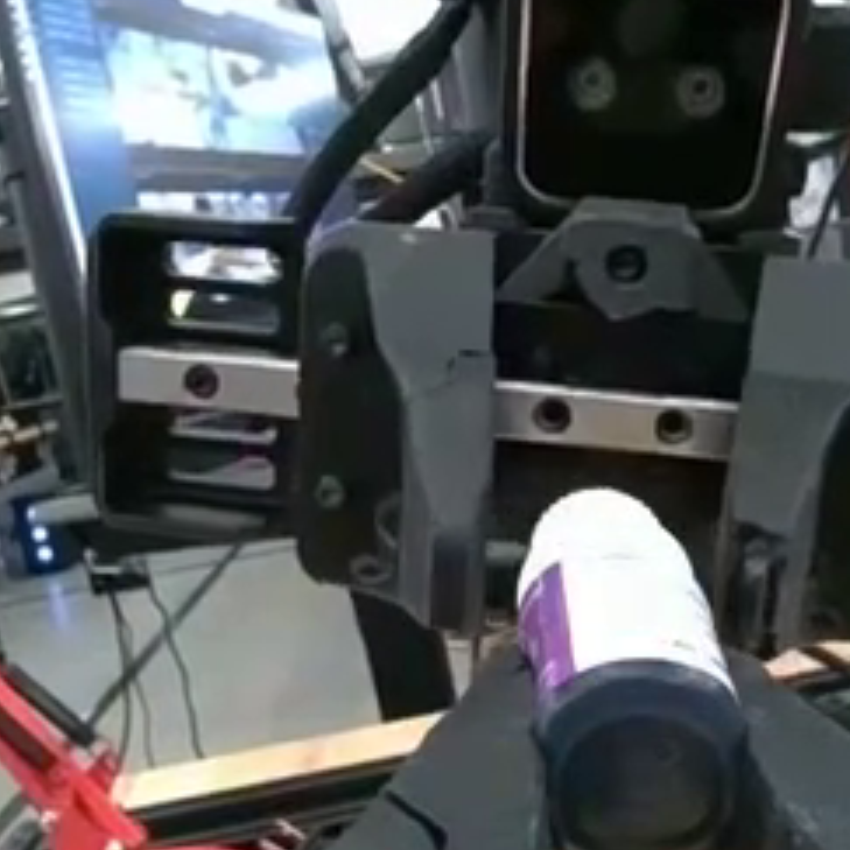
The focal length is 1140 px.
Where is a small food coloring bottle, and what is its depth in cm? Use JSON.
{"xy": [620, 659], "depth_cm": 8.8}
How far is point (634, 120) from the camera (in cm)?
20.7
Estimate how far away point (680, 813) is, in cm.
9.0
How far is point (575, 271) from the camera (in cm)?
20.0
